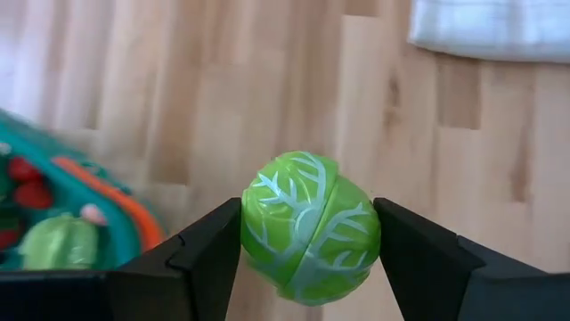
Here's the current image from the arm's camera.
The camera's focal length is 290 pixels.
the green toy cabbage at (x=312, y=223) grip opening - 0.048m
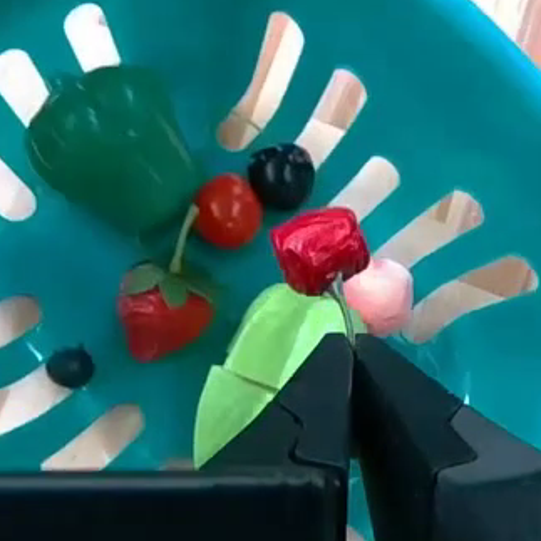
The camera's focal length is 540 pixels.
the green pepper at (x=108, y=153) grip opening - 0.044m
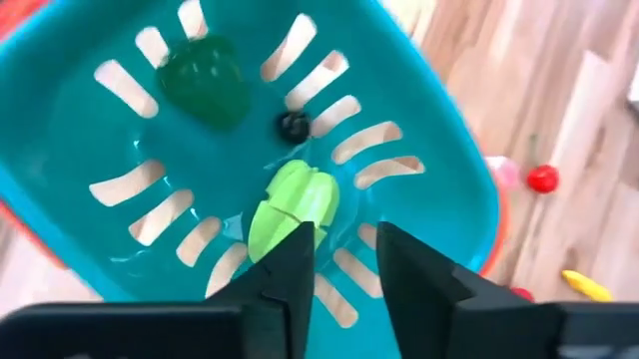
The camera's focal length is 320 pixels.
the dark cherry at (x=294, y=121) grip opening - 0.023m
